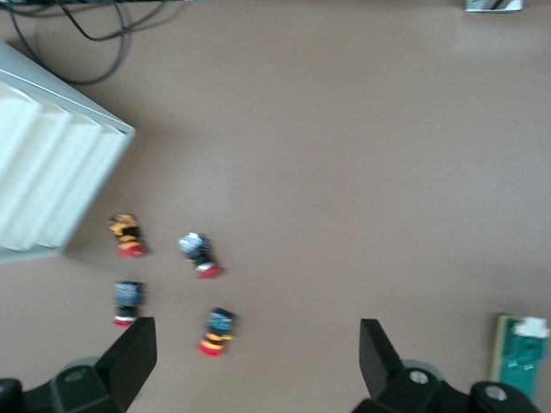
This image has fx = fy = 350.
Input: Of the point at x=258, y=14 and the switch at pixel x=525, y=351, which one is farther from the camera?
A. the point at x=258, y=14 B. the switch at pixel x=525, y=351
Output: A
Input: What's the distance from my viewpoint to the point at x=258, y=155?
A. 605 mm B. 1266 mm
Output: A
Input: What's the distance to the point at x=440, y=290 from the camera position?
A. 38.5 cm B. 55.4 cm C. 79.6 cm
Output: B
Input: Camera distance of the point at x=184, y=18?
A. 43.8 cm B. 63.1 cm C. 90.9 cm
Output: B
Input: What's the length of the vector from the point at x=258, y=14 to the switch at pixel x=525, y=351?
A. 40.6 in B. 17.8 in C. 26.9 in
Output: C
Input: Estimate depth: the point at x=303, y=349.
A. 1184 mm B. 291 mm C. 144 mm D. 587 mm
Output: D
